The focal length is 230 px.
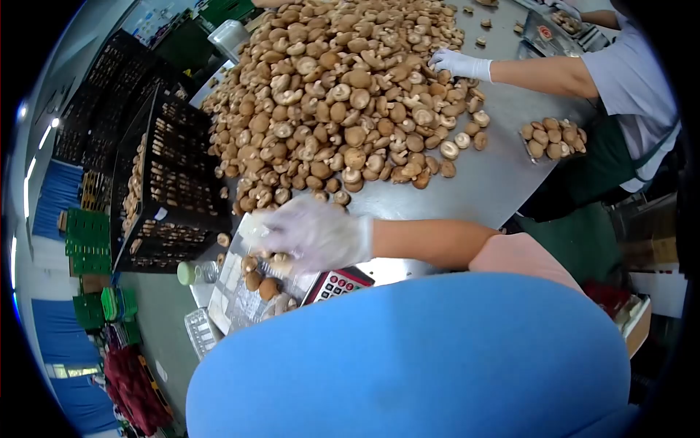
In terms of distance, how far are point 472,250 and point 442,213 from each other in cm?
16.3

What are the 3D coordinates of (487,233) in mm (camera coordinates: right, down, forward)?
(206, 17, 296)

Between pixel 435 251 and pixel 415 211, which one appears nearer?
pixel 435 251

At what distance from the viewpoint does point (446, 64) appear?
408 mm

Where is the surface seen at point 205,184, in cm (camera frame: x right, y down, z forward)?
(-44.4, -11.4, 57.1)

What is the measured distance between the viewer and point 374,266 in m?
0.51

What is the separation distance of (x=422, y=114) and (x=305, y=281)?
38.4 cm

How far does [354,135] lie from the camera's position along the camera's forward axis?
42.3 centimetres

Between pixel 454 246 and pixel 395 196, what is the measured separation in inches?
8.23

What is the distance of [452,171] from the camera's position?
16.72 inches

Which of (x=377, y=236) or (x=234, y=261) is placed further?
(x=234, y=261)

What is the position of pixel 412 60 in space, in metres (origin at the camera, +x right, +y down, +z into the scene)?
(0.137, -0.362, 0.394)

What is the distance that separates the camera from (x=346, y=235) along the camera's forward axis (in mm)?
293

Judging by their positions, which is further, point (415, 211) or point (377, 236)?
point (415, 211)

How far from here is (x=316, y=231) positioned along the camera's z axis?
281 millimetres

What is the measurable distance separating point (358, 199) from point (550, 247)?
0.69 metres

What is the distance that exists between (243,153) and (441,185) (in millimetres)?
495

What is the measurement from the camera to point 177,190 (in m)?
0.44

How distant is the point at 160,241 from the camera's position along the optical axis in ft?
1.48

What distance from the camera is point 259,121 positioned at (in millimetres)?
447

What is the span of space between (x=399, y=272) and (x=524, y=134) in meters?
0.45
